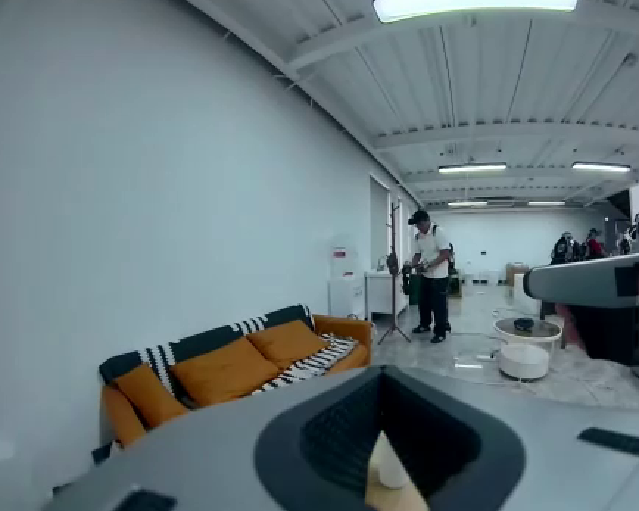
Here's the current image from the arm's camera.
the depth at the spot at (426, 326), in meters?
2.75
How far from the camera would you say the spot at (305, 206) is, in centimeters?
224
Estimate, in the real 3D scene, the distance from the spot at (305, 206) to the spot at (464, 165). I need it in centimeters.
301
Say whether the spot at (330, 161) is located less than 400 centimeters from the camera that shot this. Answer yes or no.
yes
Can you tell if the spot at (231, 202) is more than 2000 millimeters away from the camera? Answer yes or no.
no
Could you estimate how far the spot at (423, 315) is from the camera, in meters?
2.74
